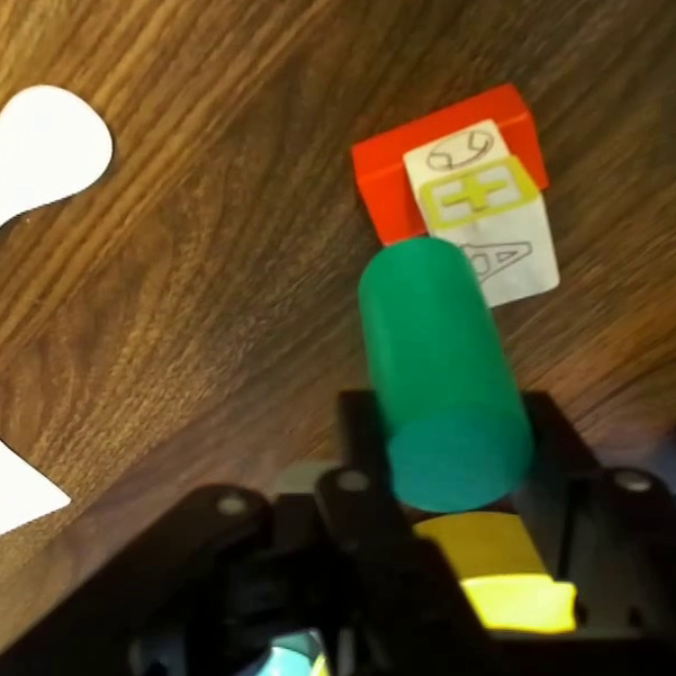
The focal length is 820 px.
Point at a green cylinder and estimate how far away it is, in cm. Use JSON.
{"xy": [442, 361], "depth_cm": 16.2}
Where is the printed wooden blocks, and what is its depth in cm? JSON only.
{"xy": [488, 216], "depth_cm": 21.9}
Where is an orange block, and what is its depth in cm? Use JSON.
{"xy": [386, 180], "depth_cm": 27.7}
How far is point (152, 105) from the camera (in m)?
0.288
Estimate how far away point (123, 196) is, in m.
0.310
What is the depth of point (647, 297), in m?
0.345
